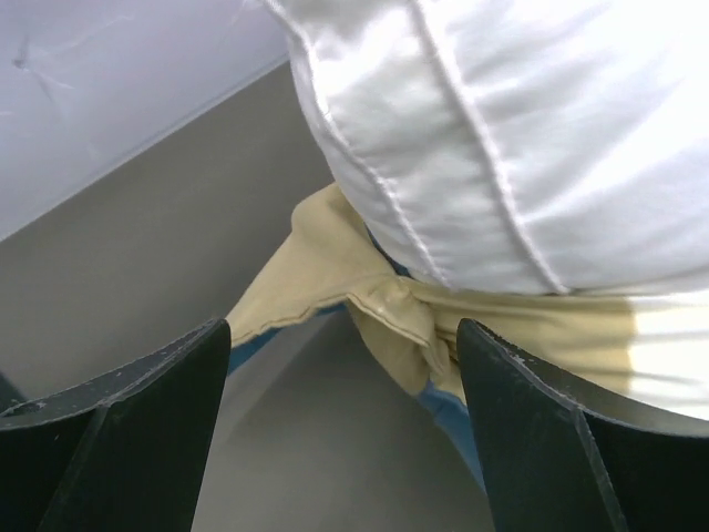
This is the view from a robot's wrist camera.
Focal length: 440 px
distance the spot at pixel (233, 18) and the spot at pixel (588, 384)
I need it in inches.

28.1 in

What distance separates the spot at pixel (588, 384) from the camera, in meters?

0.092 m

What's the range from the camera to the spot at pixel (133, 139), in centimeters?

59.4 cm

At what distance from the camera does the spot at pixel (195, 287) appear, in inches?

17.3 in

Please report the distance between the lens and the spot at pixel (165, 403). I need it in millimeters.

96 mm

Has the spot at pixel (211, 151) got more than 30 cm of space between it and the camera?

yes

